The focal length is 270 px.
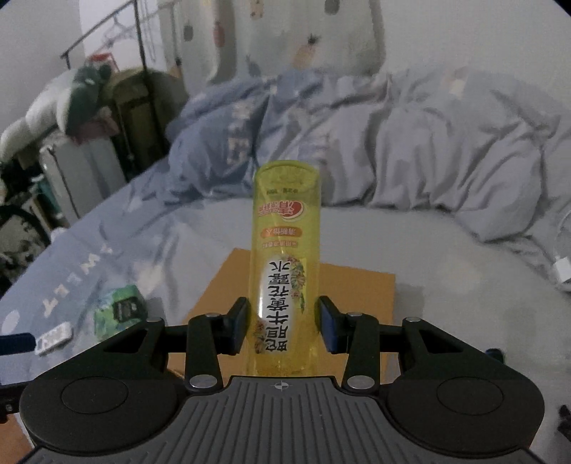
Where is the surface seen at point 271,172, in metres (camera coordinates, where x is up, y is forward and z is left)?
(0.039, 0.151, 0.006)

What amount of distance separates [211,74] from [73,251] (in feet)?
3.230

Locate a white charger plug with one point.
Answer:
(564, 273)

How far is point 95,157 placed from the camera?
96.7 centimetres

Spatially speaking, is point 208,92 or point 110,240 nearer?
point 110,240

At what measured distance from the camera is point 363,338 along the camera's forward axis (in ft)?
0.265

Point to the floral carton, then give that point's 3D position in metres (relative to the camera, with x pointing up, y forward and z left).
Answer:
(121, 311), at (-0.119, 0.381, 0.269)

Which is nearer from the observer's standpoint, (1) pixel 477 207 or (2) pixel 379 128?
(1) pixel 477 207

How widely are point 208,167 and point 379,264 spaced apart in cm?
50.7

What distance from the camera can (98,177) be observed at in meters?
1.019

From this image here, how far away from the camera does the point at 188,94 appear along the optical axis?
122.3 cm

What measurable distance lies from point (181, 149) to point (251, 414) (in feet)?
2.738

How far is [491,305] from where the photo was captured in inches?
14.28

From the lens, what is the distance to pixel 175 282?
49.0cm

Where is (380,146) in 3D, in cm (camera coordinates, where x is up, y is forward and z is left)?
(23.0, 60.0, -24.1)

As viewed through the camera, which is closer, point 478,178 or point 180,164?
point 478,178

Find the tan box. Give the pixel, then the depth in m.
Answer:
[357,303], 0.363 m

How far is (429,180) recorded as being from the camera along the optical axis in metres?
0.553

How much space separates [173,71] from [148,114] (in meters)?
0.275

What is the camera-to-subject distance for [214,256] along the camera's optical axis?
1.770ft

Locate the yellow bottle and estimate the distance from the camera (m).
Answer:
(286, 250), 0.132 m
